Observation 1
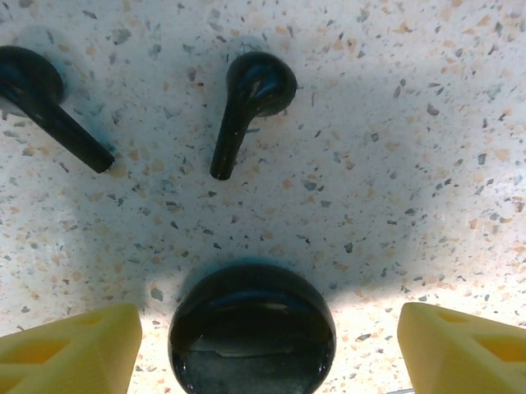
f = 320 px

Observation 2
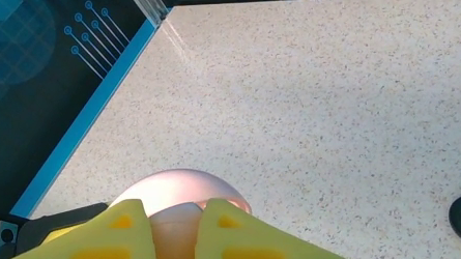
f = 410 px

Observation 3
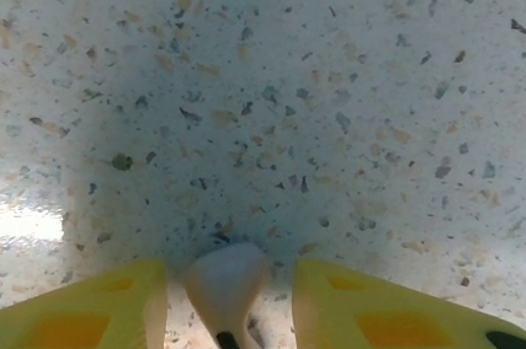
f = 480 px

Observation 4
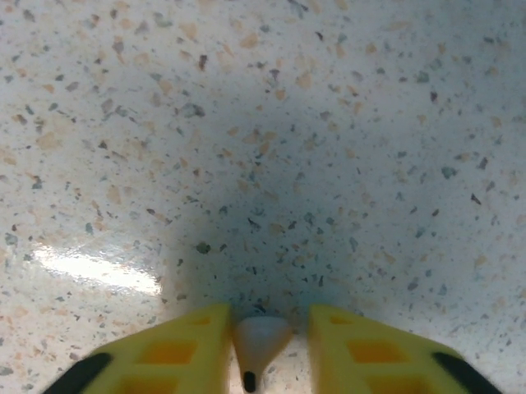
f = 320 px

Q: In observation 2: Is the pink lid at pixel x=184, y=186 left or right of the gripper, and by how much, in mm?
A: right by 3 mm
